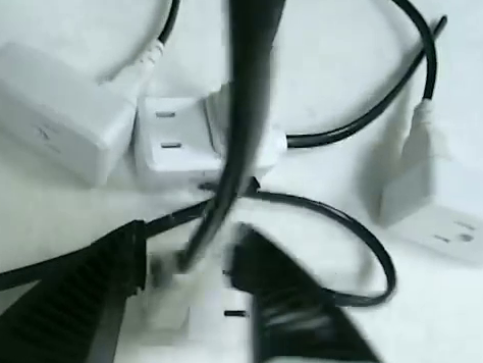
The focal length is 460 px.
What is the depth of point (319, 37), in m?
0.21
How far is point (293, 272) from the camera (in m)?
0.11
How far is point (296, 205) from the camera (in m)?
0.17
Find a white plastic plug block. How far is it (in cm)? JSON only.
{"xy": [66, 115], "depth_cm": 14.6}
